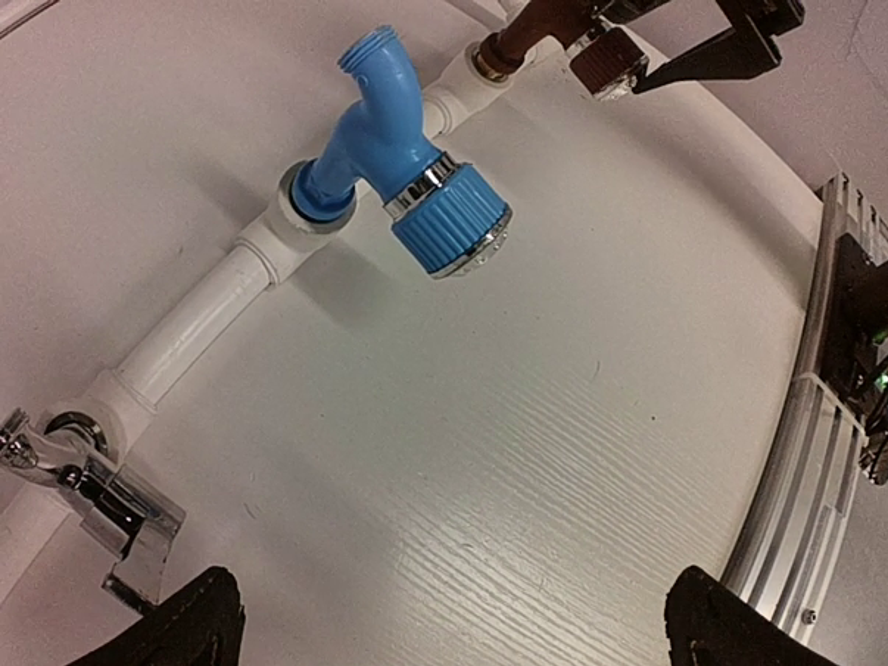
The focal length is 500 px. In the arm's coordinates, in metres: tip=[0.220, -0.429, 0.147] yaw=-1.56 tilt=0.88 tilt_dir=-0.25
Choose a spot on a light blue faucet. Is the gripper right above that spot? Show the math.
Light blue faucet: pixel (449, 217)
Spot straight below the gripper: (370, 565)
Gap right in the picture ≈ 0.005 m
Gap up in the picture ≈ 0.114 m
Picture right, in the arm's axes = (cos(yaw), sin(yaw)) = (cos(-1.56), sin(-1.56)) = (0.011, -1.000)
Picture up, in the arm's axes = (-sin(yaw), cos(yaw)) = (1.000, 0.011)
Move = gap right × picture right + gap up × picture up = 0.005 × (0.011, -1.000) + 0.114 × (1.000, 0.011) = (0.114, -0.004) m
Target = tip + move = (0.220, -0.429) + (0.114, -0.004) = (0.334, -0.433) m
Distance to move = √(0.114² + (-0.004)²) = 0.114 m
Lined up (within 0.02 m)? 0.114 ≥ 0.02, so no
